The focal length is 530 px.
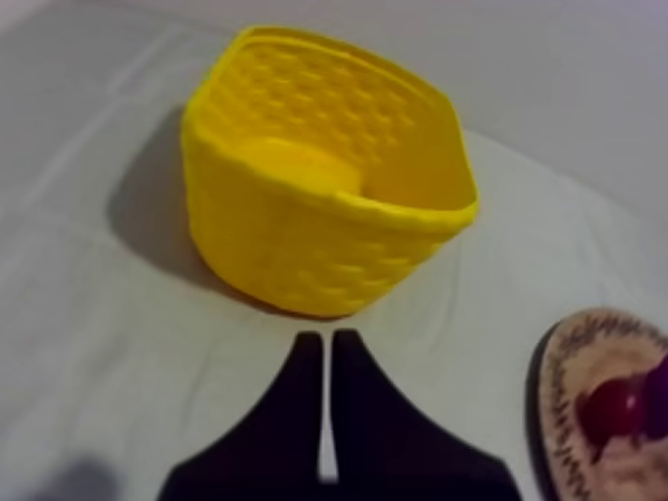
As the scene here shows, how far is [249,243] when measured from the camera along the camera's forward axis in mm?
313

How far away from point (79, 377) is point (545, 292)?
42.4cm

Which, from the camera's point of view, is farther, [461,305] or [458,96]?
[458,96]

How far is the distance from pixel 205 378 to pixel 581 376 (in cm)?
31.4

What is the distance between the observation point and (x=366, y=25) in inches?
24.82

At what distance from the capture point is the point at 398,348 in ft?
1.25

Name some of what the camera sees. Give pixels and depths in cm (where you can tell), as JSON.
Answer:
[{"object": "banana", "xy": [298, 164]}, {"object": "basket", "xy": [312, 253], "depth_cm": 30.7}]

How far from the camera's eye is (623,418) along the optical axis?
0.35 metres

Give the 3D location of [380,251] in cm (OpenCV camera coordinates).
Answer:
(2.7, 0.1, 31.0)

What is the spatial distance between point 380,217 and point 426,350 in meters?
0.15

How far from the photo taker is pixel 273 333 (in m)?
0.35

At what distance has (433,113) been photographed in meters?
0.44

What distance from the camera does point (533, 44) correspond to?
0.62 meters

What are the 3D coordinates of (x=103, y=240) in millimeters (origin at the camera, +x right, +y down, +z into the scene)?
(-164, -7, 350)

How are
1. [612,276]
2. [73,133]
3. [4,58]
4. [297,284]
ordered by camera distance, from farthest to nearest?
[612,276] > [4,58] > [73,133] > [297,284]

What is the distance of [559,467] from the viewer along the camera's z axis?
0.33 metres

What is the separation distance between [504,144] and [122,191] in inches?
20.80

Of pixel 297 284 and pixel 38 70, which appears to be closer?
pixel 297 284
